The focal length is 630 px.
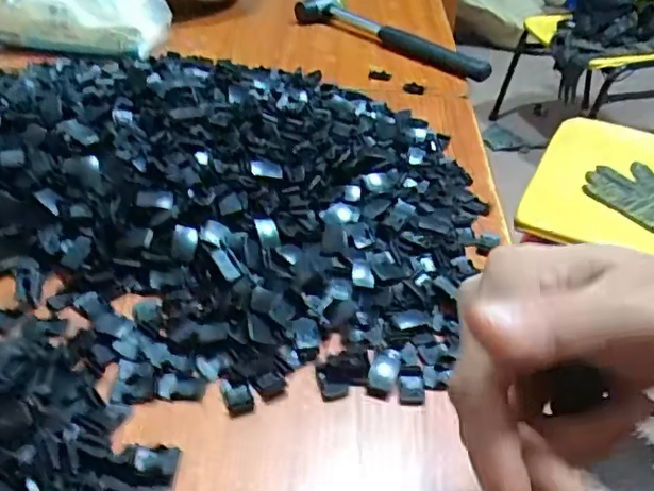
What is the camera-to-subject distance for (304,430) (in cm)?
27.8

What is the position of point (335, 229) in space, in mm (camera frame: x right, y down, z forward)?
(6, -10, 375)

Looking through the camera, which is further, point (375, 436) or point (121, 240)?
point (121, 240)

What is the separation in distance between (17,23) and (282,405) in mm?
472

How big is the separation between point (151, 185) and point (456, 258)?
0.600 ft

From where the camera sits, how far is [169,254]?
1.157ft

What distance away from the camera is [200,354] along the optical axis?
1.013ft

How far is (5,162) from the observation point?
39.3 cm

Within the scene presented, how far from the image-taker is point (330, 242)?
0.365m

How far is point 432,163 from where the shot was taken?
1.462 feet

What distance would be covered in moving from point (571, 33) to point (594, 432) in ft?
5.459

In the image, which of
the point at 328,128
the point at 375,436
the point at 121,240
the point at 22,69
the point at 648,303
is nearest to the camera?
the point at 648,303

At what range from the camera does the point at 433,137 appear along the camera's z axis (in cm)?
47.6

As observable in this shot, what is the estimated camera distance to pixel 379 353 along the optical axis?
308 mm

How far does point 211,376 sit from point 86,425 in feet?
0.180

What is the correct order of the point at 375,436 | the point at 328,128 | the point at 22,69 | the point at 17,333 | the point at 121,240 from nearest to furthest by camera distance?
the point at 375,436 → the point at 17,333 → the point at 121,240 → the point at 328,128 → the point at 22,69

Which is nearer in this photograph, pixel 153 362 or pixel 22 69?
pixel 153 362

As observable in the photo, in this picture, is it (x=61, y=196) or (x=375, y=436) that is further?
(x=61, y=196)

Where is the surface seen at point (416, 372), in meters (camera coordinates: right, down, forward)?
(0.043, 0.061, 0.301)

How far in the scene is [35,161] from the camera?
15.41 inches

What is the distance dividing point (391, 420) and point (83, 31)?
1.516 ft

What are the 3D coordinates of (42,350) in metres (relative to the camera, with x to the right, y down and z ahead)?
(-0.130, 0.048, 0.306)

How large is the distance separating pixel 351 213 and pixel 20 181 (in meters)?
0.191
